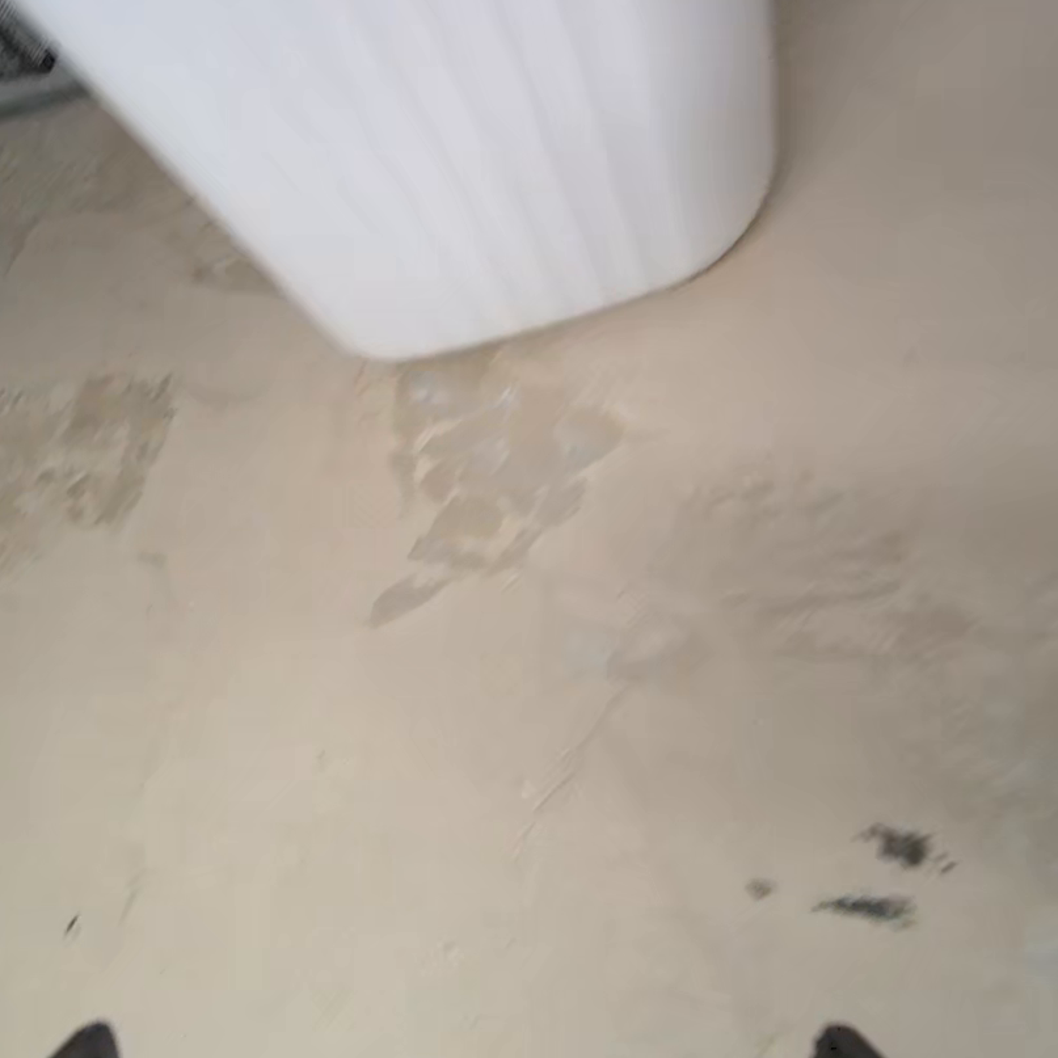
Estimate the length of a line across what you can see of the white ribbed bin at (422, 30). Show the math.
Actual span ≈ 20.7 cm
Edge pixels: (89, 86), (772, 86)
Span in pixels = 772 - 89 = 683 px
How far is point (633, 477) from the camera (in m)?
0.314
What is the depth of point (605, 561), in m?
0.307
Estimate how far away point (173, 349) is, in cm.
44.3
